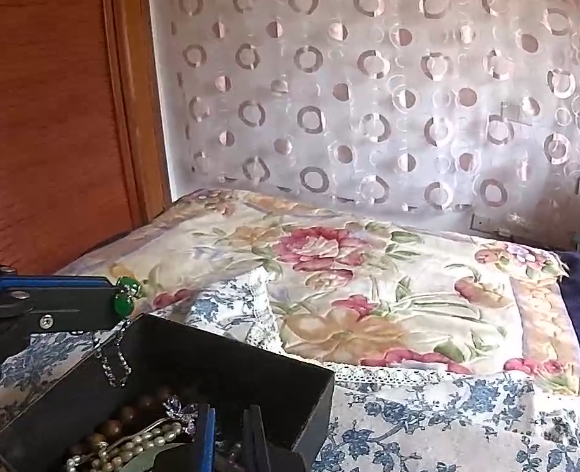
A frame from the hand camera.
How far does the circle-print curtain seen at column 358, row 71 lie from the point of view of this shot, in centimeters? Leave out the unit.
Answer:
181.3
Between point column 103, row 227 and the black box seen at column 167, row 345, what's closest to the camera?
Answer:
black box seen at column 167, row 345
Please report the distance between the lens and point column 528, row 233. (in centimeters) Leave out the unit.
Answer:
174.0
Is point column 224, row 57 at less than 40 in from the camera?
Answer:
no
